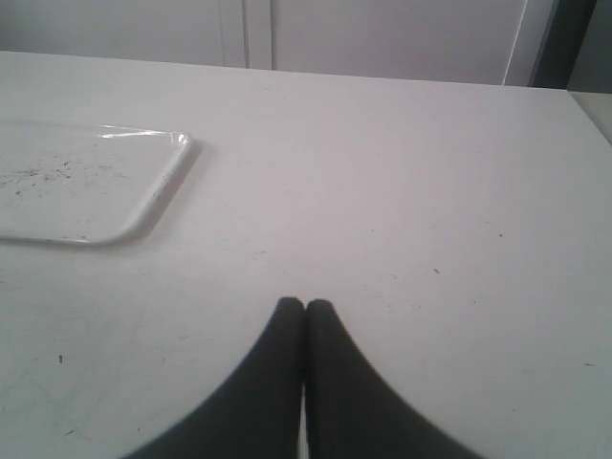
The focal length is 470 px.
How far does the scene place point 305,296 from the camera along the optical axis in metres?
0.335

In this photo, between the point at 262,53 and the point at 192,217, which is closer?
the point at 192,217

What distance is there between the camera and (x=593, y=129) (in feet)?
1.824

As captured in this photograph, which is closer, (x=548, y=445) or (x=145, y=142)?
(x=548, y=445)

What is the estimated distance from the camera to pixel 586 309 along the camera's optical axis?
33.1 cm

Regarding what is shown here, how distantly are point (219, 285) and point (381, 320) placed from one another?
0.386 feet

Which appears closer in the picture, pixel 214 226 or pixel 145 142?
pixel 214 226

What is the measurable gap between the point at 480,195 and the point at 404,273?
0.138 meters

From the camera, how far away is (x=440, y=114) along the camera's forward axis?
0.585m

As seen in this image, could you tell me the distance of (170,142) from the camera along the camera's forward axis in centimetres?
51.1

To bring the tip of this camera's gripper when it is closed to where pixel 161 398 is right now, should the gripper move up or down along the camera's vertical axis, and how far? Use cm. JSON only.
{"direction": "down", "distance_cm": 7.6}

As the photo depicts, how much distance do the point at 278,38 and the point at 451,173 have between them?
2.401 ft

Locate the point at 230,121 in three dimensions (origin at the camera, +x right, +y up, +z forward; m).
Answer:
(-0.088, 0.104, 0.560)

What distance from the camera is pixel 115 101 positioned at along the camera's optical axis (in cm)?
60.2

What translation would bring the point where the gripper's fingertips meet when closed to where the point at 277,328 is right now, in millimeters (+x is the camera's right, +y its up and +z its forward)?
(-5, 7, -21)

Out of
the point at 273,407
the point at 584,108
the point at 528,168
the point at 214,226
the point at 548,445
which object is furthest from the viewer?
the point at 584,108

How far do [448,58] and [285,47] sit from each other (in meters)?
0.367

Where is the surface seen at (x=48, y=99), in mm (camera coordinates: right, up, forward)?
(-324, 138, 601)

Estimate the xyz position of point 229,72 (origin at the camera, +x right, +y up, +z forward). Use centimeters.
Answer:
(-11.1, 20.2, 69.5)

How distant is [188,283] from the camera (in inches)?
13.55

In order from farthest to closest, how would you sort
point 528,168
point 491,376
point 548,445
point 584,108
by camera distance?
point 584,108, point 528,168, point 491,376, point 548,445

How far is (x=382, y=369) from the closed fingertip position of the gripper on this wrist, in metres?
0.186

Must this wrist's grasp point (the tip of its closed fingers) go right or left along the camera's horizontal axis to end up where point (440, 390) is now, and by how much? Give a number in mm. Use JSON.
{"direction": "right", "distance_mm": 80}

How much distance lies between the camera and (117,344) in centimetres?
30.0

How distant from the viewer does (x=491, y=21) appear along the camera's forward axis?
0.981 m

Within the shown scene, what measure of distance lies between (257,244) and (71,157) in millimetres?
239

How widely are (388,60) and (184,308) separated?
888 millimetres
